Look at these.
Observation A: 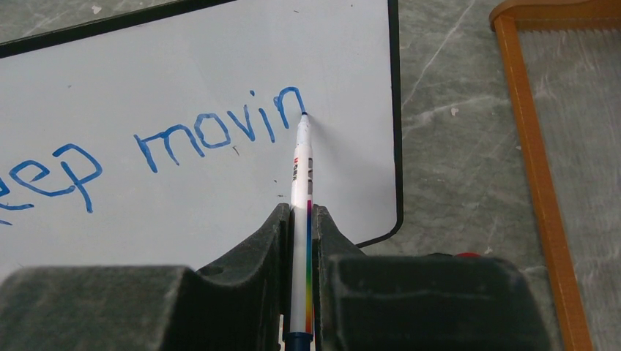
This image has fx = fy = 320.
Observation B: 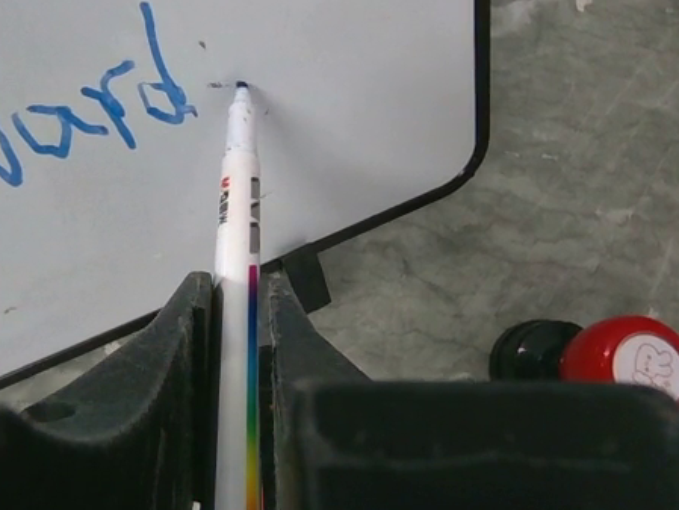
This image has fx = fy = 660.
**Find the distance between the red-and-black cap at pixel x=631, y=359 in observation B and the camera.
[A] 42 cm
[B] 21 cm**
B

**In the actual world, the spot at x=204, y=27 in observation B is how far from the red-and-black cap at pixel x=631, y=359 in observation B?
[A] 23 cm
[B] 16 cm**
B

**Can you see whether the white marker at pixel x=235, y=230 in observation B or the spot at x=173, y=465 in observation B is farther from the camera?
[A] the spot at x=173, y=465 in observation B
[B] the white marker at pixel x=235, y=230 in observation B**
B

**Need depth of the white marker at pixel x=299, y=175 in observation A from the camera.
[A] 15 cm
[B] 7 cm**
A

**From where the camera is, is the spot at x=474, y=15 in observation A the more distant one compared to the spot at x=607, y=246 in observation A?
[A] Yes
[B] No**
A

